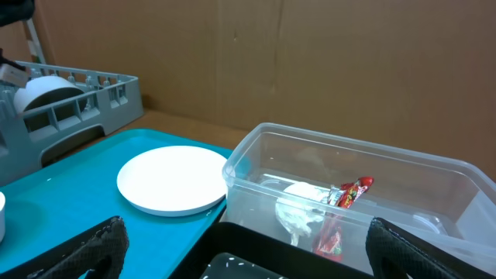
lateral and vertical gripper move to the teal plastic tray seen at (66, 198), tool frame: Left: 27.0 cm, then down: 16.4 cm.
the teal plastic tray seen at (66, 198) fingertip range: 38.9 cm.
